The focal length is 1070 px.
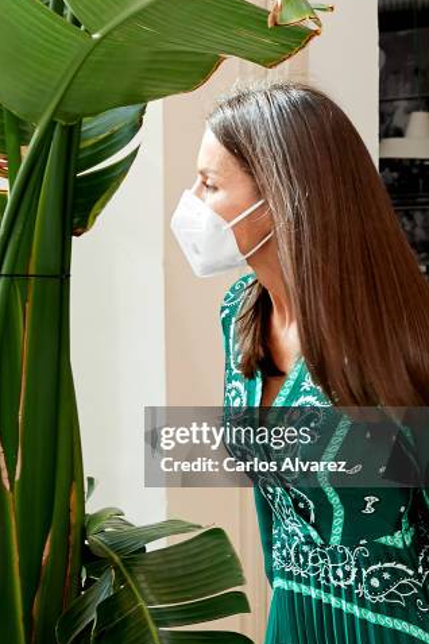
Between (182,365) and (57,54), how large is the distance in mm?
1080

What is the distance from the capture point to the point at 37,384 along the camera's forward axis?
1357 millimetres

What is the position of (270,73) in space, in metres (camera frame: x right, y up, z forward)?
(0.11, 0.49, 2.11)

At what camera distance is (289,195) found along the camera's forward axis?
4.13 ft

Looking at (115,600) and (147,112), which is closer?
(115,600)

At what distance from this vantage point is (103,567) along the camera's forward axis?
4.85 ft

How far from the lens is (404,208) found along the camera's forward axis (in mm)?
4644

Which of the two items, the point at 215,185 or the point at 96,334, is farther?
the point at 96,334

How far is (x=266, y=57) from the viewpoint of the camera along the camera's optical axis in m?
1.11

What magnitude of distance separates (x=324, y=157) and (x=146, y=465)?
1.08m

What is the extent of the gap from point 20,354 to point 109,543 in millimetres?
310

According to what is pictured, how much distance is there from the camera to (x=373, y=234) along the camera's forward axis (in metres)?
1.26

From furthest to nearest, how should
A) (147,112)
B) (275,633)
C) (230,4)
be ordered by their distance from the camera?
(147,112) > (275,633) > (230,4)

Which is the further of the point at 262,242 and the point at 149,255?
the point at 149,255

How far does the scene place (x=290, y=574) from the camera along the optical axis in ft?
4.38

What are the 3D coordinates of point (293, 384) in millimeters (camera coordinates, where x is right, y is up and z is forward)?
(96, -76, 1299)

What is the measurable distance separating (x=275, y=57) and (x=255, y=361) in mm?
454

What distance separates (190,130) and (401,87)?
2.78 meters

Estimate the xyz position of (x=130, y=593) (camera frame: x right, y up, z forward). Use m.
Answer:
(-0.11, -0.36, 1.42)

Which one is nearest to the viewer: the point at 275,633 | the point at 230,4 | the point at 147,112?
the point at 230,4

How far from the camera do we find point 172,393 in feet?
6.99

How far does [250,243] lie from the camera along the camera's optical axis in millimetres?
1360

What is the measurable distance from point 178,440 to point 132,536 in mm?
650
